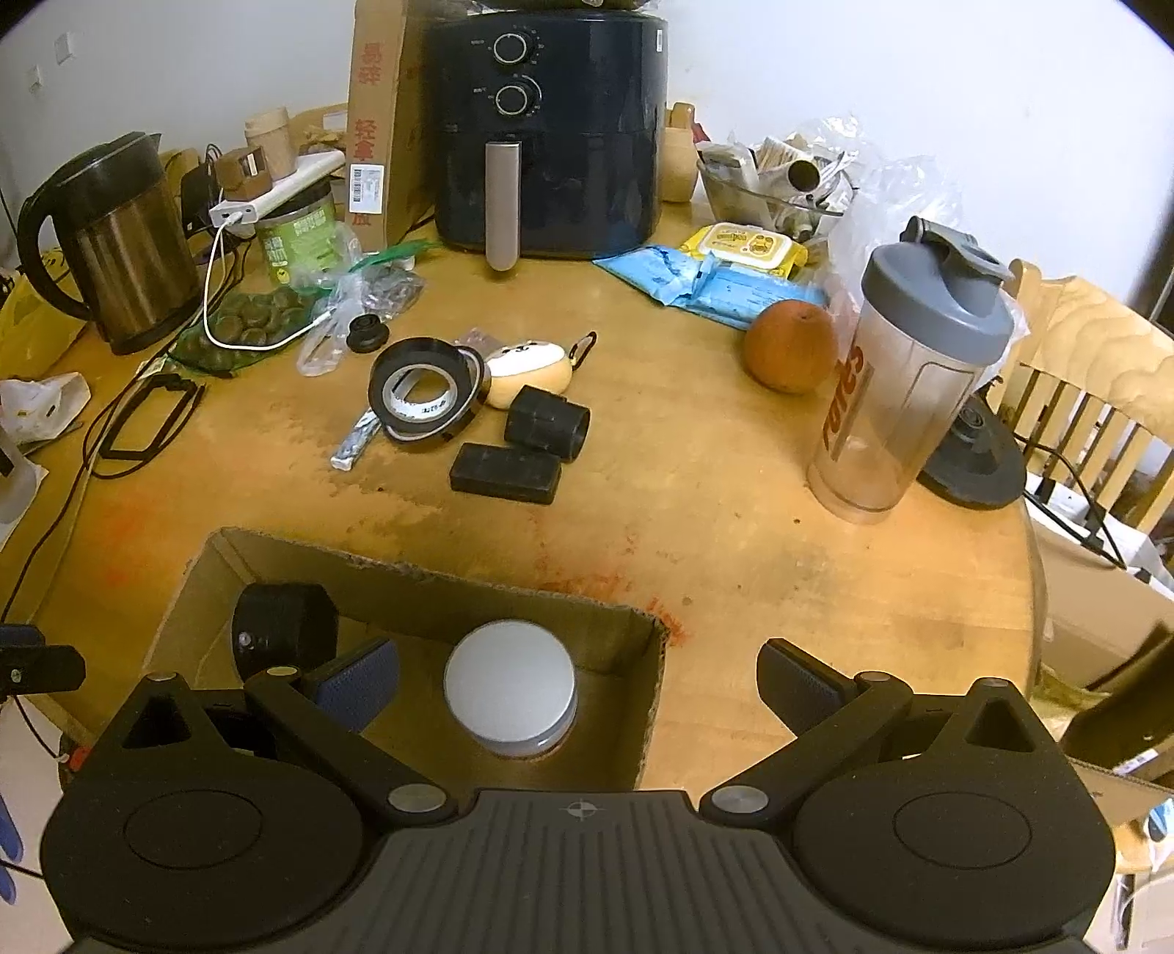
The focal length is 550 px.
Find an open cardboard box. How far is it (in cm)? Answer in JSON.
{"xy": [412, 580], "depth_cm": 24.2}
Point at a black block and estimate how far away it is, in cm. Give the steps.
Position in the image: (507, 474)
Endpoints: (453, 463), (559, 480)
Apparent size = sqrt((559 - 453)**2 + (480 - 463)**2) = 107 px
Real size ~ 7.2 cm
Depth = focal length * real size / apparent size = 550 * 7.2 / 107 = 37.0 cm
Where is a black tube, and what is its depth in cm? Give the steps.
Position in the image: (547, 423)
Endpoints: (510, 411), (585, 437)
Apparent size = sqrt((585 - 510)**2 + (437 - 411)**2) = 79 px
Real size ~ 5.2 cm
Depth = focal length * real size / apparent size = 550 * 5.2 / 79 = 36.2 cm
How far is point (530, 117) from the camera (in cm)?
42.7
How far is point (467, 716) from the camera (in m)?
0.204
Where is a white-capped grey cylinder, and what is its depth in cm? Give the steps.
Position in the image: (511, 687)
Endpoints: (463, 637), (563, 737)
Apparent size = sqrt((563 - 463)**2 + (737 - 637)**2) = 141 px
Real size ~ 5.9 cm
Depth = focal length * real size / apparent size = 550 * 5.9 / 141 = 23.0 cm
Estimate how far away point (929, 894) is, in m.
0.034
